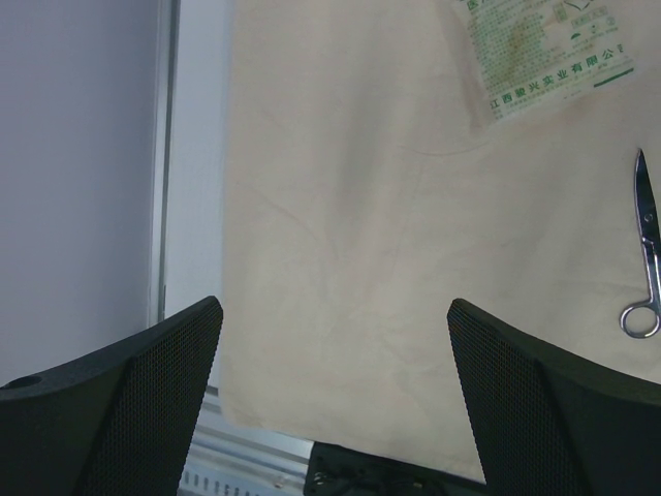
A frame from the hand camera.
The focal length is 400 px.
Need depth of the packet seen at [538, 52] from the camera. Give it in inches. Format: JSON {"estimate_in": 9.0}
Estimate the distance between the camera and the surface at [100, 79]. Give it in inches. Format: JSON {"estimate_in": 11.6}
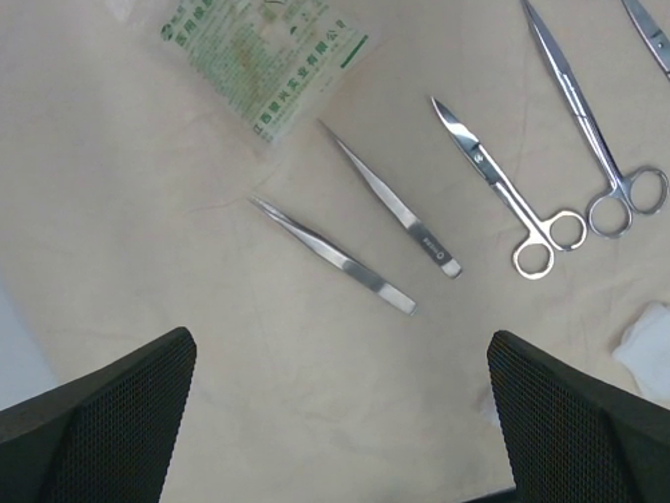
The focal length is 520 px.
Need depth of the surface at [427, 126] from the camera. Give it in inches. Format: JSON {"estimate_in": 12.1}
Estimate the distance between the camera and the green printed packet seen at [258, 32]. Give it in inches. Format: JSON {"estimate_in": 10.5}
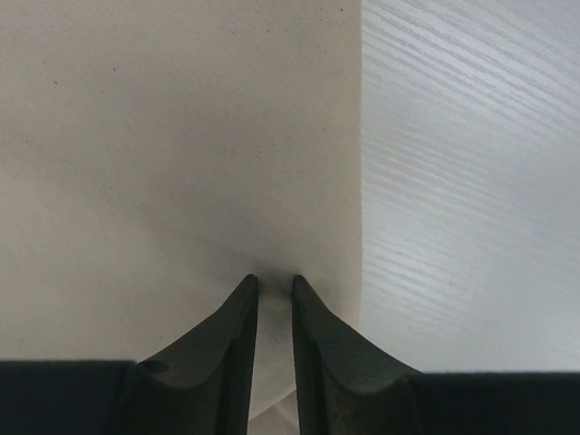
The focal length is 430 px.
Need depth of the cloth seen at [118, 133] from the camera. Give it in inches. Format: JSON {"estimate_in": 6.3}
Estimate the distance between the camera and the surface at [471, 215]. Give it in inches. Format: JSON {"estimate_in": 7.4}
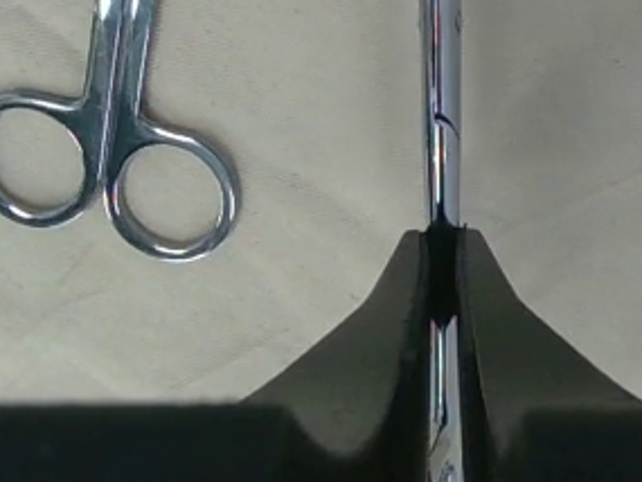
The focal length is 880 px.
Need depth of the surface at [514, 158] from the camera. Give it in inches. Format: JSON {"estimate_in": 6.2}
Estimate the distance between the camera and the scissors seen at [113, 48]. Give it in inches. Format: JSON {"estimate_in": 6.3}
